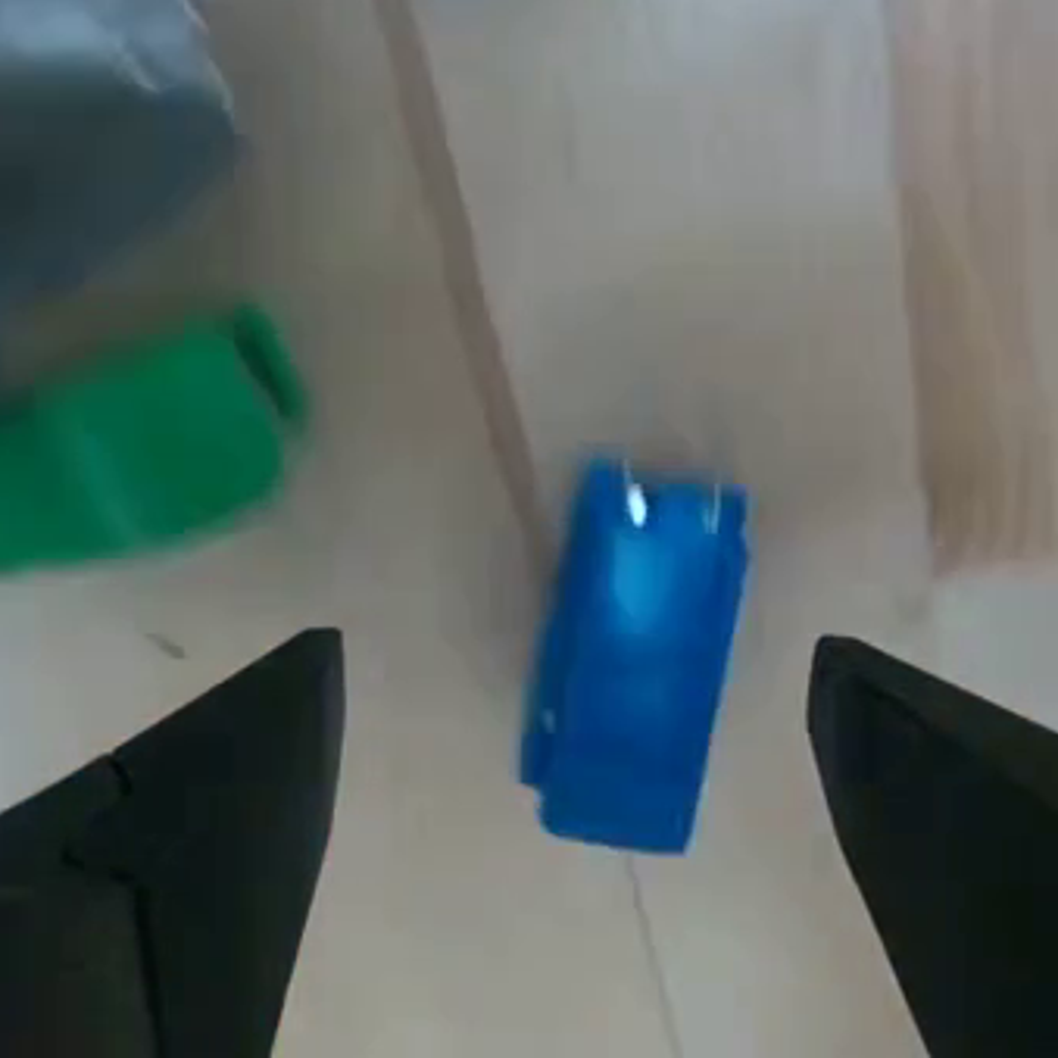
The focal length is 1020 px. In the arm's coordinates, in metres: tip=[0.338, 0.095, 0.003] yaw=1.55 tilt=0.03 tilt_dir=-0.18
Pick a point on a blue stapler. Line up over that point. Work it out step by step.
Blue stapler: at (653, 563)
Where the gripper would land: (585, 672)
Offset right in the picture ≈ 0.007 m
Offset up in the picture ≈ 0.012 m
Picture right, in the arm's axes = (cos(yaw), sin(yaw)) = (cos(1.55), sin(1.55)) = (0.021, 1.000)
Picture up, in the arm's axes = (-sin(yaw), cos(yaw)) = (-1.000, 0.021)
Move = offset right × picture right + offset up × picture up = 0.007 × (0.021, 1.000) + 0.012 × (-1.000, 0.021) = (-0.012, 0.007) m
Goal = tip + move = (0.338, 0.095) + (-0.012, 0.007) = (0.326, 0.102) m
Distance to move = √((-0.012)² + 0.007²) = 0.014 m
Lined up to begin with (within 0.02 m)? 0.014 < 0.02, so yes
